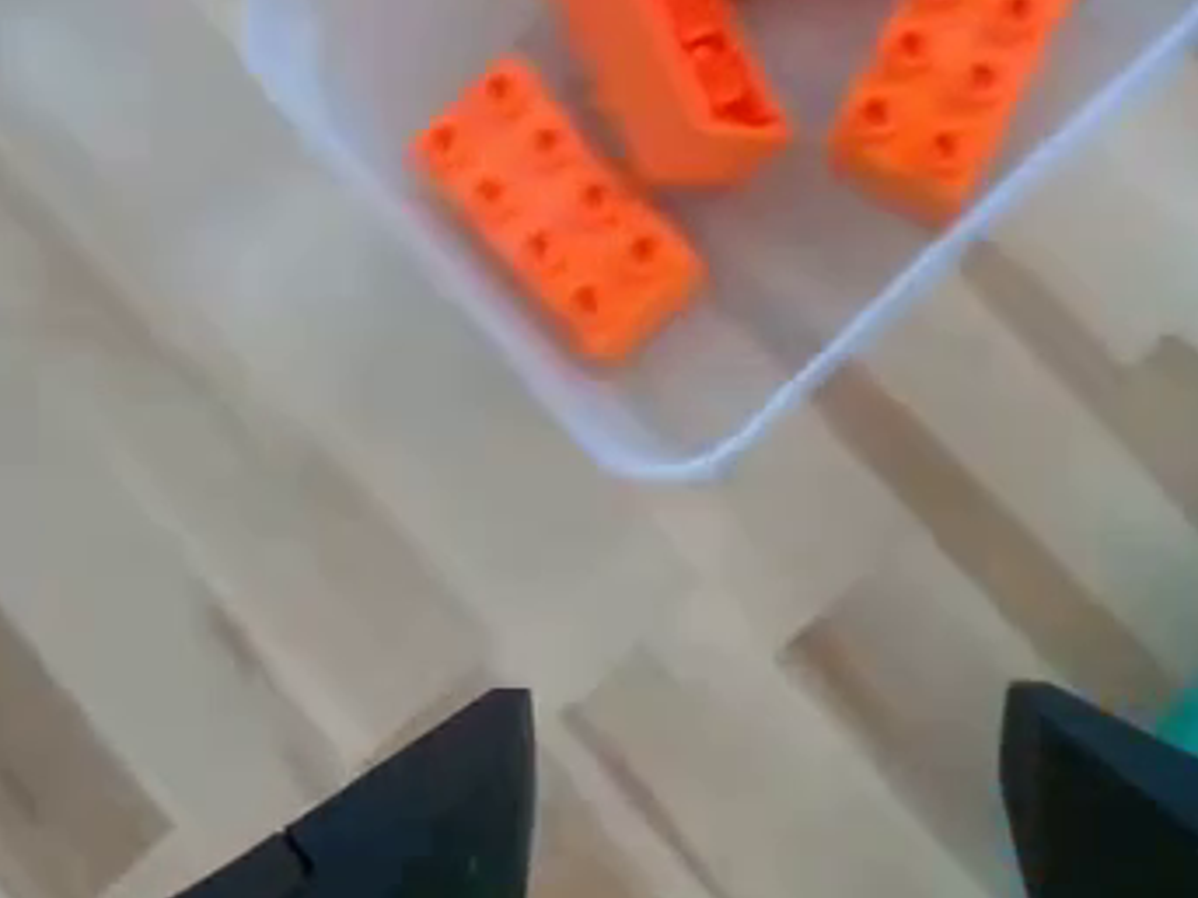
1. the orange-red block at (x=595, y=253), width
1.2 inches
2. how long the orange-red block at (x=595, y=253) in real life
2.6 inches
